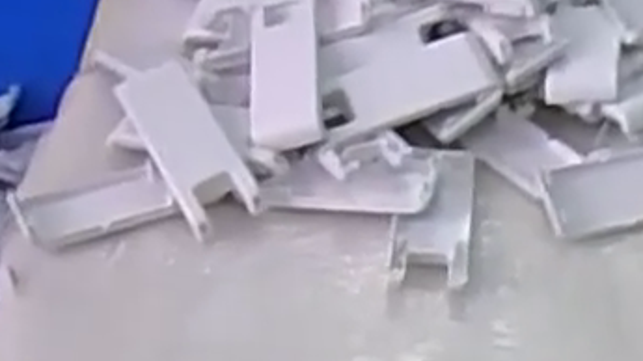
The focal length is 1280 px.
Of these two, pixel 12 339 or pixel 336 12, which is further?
pixel 336 12

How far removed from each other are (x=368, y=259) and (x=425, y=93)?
0.103m

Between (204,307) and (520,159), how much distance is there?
0.187 meters

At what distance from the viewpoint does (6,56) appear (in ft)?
3.463

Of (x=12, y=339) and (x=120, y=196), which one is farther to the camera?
(x=120, y=196)

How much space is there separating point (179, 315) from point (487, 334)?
14.3 centimetres

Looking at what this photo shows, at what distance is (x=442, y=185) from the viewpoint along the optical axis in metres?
0.639

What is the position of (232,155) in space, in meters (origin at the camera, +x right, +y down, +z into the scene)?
(-0.045, -0.013, 0.643)

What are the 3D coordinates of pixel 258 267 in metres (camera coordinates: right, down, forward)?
(-0.030, 0.042, 0.617)

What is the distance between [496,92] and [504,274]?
10.9cm

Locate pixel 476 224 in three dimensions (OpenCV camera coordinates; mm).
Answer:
(75, 21, 619)

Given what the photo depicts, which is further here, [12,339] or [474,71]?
[474,71]

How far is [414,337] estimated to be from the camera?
0.569m

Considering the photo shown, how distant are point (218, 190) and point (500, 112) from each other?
162 mm

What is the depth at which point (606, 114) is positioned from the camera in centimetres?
66.6

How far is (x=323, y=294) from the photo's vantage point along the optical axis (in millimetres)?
593

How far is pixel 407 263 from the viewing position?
1.960 feet

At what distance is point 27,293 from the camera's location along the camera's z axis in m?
0.606

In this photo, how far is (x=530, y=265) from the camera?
598 millimetres

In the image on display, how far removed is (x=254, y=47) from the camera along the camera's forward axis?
0.699 metres
